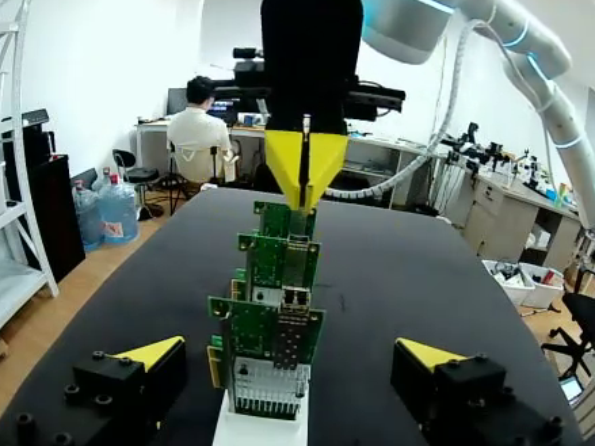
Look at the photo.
> is the spot at pixel (190, 115) further away than 1 m from cam
Yes.
> Which has the larger depth value, the spot at pixel (250, 50) or the spot at pixel (247, 445)?
spot at pixel (250, 50)
> Could you figure out which of the spot at pixel (189, 31) and the spot at pixel (526, 321) is farther away?
spot at pixel (189, 31)
> Estimate the distance between the camera and the spot at pixel (407, 193). Measure in meters. Digits only.
2.98
